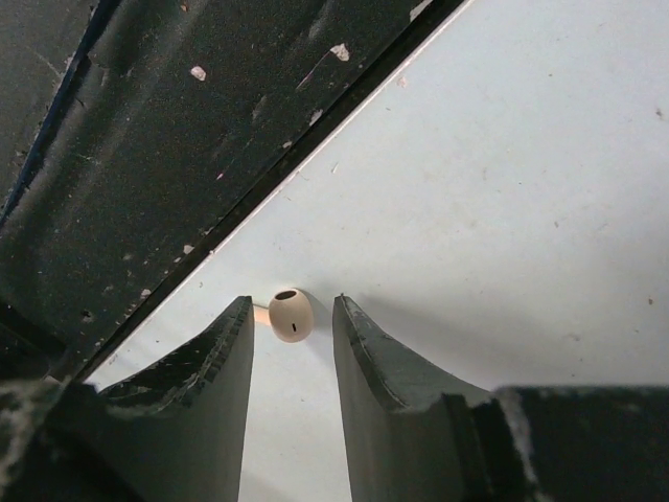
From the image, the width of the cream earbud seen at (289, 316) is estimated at 1.6 cm.
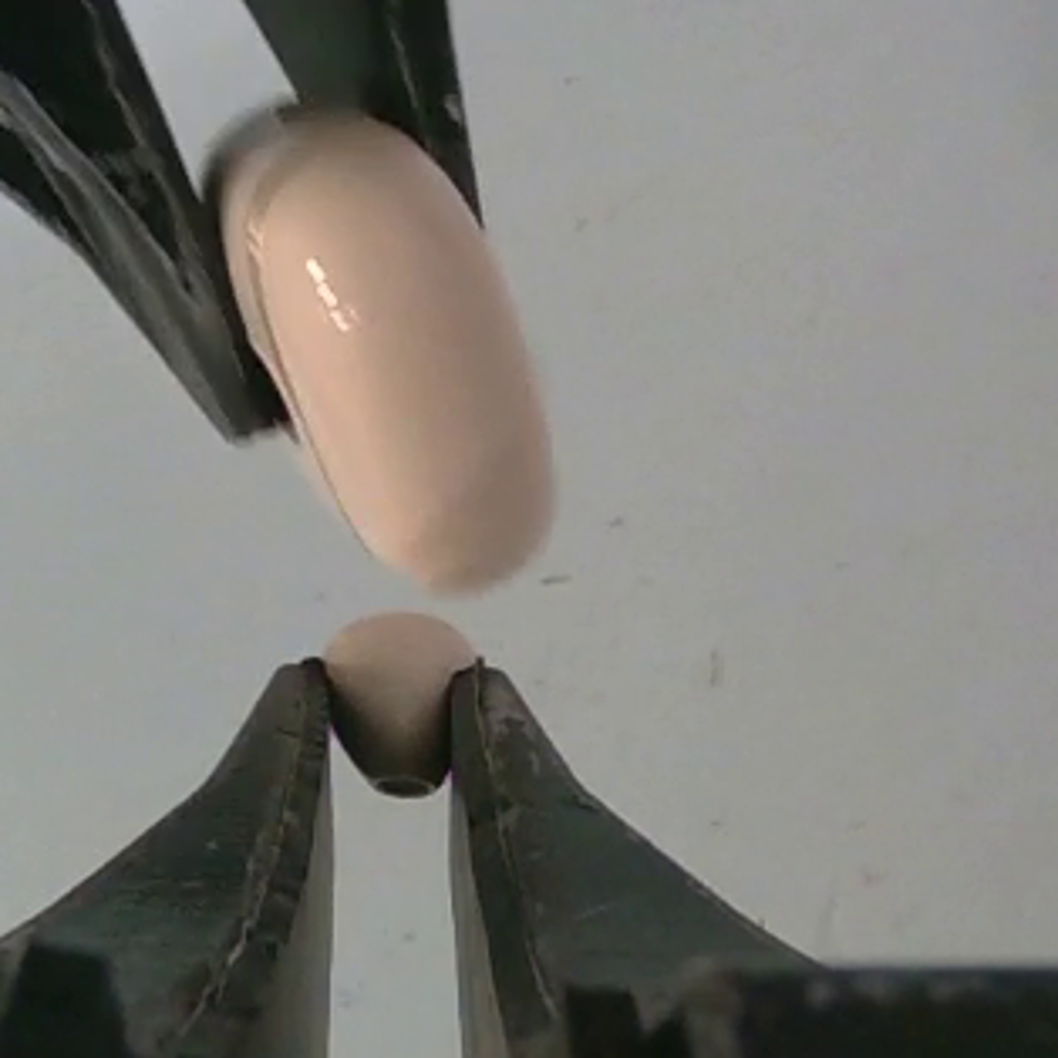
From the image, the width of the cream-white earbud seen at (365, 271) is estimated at 2.4 cm.
